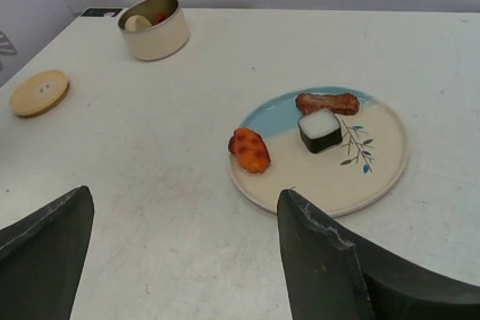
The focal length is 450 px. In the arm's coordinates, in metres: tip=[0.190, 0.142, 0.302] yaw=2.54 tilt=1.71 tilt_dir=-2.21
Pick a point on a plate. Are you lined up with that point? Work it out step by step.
Plate: pixel (385, 173)
Where the gripper would land if lowered straight down: below the picture
Gap right in the picture ~ 0.125 m
Gap up in the picture ~ 0.238 m
Picture right, in the arm's axes = (cos(yaw), sin(yaw)) = (cos(2.54), sin(2.54)) = (-0.824, 0.566)
Picture up, in the arm's axes = (-sin(yaw), cos(yaw)) = (-0.566, -0.824)
Move = gap right * picture right + gap up * picture up = 0.125 * (-0.824, 0.566) + 0.238 * (-0.566, -0.824) = (-0.238, -0.125) m
Target = tip + move = (0.190, 0.142) + (-0.238, -0.125) = (-0.048, 0.017) m
Distance to move = sqrt((-0.238)**2 + (-0.125)**2) = 0.269 m
Lined up (within 0.02 m)? 0.269 >= 0.02, so no
